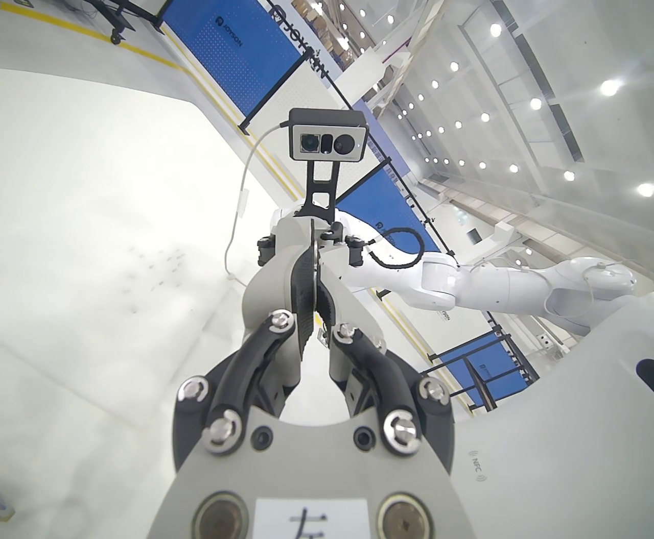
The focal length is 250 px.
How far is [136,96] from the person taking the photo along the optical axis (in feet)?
1.50

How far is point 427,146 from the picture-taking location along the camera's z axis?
7.73m

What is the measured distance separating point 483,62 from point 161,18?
6.83 meters

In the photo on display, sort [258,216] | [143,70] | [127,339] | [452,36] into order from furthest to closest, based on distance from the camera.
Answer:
[452,36] → [143,70] → [258,216] → [127,339]

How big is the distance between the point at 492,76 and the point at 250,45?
625.3cm

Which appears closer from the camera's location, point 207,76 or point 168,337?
point 168,337

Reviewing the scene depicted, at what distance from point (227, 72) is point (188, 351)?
3.39m

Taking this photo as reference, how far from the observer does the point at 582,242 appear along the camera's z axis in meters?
5.57

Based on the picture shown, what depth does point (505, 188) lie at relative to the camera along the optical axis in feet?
22.33

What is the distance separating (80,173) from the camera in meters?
0.28

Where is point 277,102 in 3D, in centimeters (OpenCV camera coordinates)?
(-45.6, -189.9, 271.6)

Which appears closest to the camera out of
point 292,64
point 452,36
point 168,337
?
point 168,337

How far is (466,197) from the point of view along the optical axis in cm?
724.1

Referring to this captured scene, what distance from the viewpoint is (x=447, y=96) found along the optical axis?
658.1cm

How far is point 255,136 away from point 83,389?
331.0 cm

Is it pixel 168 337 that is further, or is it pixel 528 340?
pixel 528 340

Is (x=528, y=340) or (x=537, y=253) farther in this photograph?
(x=537, y=253)

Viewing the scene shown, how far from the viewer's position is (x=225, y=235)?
467 millimetres

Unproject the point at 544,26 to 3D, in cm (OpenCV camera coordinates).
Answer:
(435.1, -467.0, 396.2)

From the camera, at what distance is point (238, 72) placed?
8.559 feet

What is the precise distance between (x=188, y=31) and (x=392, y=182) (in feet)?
9.29

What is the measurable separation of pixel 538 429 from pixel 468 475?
0.360 feet

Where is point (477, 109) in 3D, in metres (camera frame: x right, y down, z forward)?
(4.219, -4.225, 6.132)
